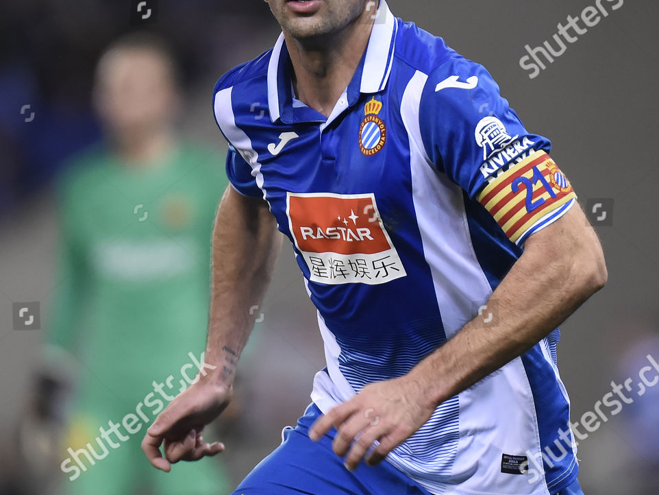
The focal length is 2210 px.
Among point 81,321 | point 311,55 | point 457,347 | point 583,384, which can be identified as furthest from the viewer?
point 583,384

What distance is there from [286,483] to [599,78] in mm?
7144

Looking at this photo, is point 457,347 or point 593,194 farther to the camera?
point 593,194

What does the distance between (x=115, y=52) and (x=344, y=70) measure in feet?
18.9

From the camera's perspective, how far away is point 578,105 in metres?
11.6

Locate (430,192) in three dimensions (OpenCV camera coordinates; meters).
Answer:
(0.21, -0.11, 4.51)

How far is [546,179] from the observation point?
13.7ft

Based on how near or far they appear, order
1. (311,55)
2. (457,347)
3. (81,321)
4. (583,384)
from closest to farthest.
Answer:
1. (457,347)
2. (311,55)
3. (81,321)
4. (583,384)

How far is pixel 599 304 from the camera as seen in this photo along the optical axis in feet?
38.4

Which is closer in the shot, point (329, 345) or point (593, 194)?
point (329, 345)

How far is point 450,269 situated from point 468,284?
54 mm

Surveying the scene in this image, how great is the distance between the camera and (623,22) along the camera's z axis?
38.5 feet

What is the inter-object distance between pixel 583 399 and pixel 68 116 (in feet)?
10.1

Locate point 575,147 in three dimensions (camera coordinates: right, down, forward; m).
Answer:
(1.25, -0.51, 11.21)

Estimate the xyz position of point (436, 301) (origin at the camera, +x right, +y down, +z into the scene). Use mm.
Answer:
(226, 114, 4690)

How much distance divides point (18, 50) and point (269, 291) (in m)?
1.86

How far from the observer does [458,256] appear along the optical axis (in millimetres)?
4625

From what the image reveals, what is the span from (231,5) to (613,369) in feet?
9.65

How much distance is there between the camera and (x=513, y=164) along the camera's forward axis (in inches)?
163

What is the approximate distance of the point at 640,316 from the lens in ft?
37.2

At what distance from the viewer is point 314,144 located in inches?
188

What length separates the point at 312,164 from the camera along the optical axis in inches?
187

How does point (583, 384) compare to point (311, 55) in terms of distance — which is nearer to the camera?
point (311, 55)
